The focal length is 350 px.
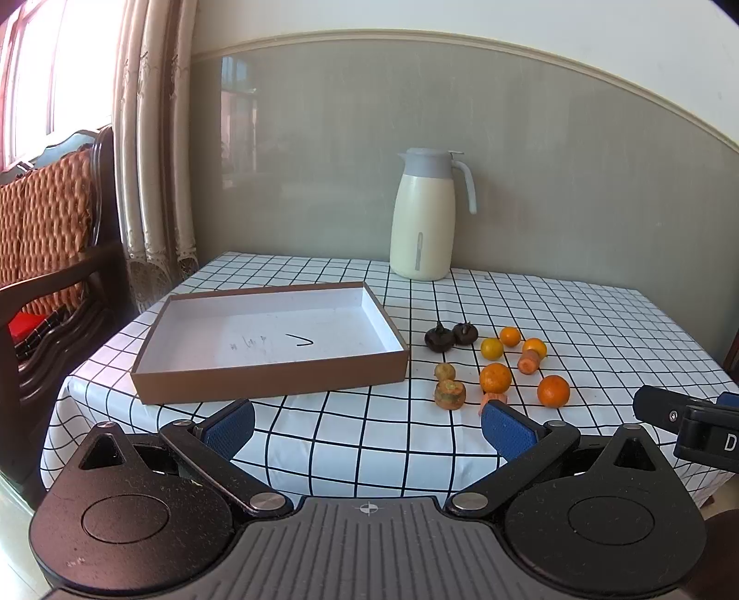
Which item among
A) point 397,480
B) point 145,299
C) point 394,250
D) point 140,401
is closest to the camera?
point 397,480

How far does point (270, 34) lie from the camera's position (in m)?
0.59

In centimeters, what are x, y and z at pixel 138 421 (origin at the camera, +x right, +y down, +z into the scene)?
(-27.2, 12.0, 32.9)

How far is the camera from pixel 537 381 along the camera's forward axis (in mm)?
419

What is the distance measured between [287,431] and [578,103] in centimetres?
88.0

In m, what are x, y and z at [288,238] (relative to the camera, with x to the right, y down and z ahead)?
(-0.198, -0.197, 0.811)

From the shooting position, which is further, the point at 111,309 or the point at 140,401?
the point at 111,309

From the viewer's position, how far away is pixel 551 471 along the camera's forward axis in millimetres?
74

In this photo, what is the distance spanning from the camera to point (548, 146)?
644 millimetres

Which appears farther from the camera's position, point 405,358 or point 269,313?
point 269,313

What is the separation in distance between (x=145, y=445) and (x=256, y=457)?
0.26 meters

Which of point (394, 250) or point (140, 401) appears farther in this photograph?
point (394, 250)

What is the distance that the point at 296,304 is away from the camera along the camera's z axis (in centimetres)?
54.8

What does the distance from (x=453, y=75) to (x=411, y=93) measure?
10.5cm

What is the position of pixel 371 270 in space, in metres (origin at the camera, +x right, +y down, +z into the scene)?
(0.004, -0.106, 0.745)

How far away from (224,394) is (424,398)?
0.748 ft

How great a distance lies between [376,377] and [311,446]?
0.384 feet

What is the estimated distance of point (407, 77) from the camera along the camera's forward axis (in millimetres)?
619

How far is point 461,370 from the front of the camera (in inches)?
17.25

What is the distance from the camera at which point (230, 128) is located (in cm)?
69.9

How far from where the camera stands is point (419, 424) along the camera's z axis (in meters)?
0.35

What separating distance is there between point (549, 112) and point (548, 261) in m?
0.37

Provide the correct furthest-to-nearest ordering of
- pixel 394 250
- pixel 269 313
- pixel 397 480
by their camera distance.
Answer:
pixel 394 250 → pixel 269 313 → pixel 397 480
